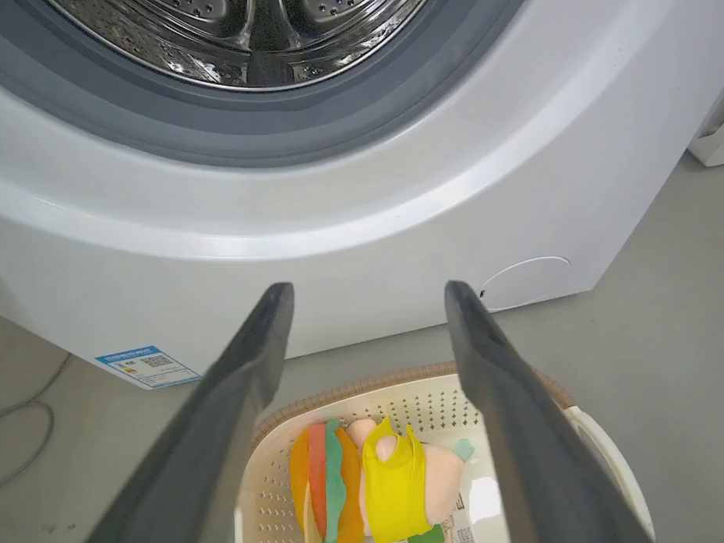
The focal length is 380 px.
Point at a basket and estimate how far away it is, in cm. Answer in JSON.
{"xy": [414, 396], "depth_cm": 36.2}
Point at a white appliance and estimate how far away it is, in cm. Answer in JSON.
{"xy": [136, 178], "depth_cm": 26.6}
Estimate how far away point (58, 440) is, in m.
0.512
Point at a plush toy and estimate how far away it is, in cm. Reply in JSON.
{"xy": [376, 480], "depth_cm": 33.2}
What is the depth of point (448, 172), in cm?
30.9
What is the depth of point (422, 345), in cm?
51.1
